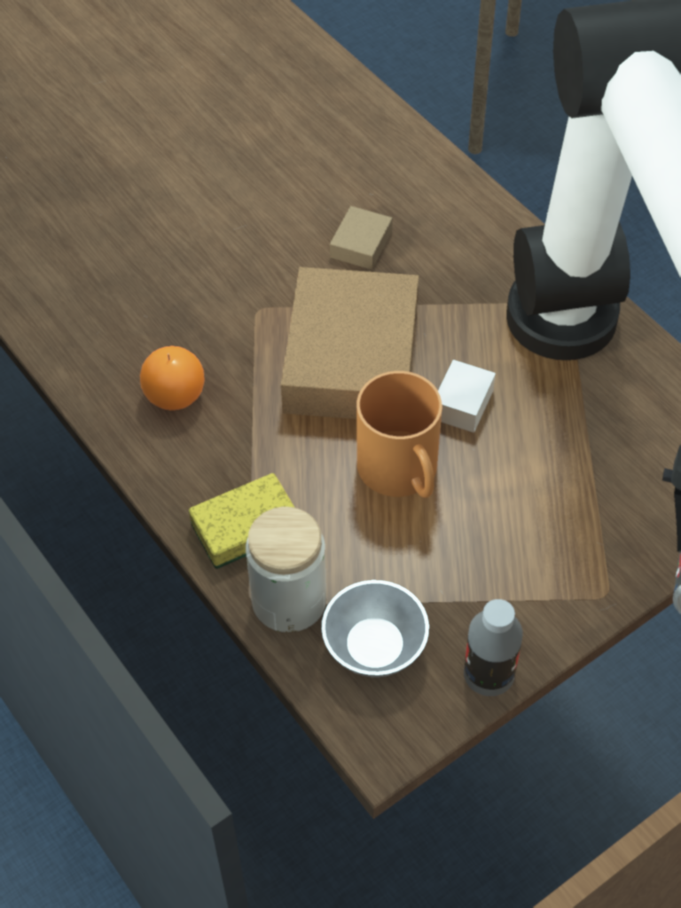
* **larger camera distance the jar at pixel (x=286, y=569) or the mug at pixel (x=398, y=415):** the mug
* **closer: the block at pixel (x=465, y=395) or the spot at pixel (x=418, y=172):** the block at pixel (x=465, y=395)
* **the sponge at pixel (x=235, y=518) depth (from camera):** 5.2 feet
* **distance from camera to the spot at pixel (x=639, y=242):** 9.4 feet
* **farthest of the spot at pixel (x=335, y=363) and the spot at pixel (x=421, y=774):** the spot at pixel (x=335, y=363)
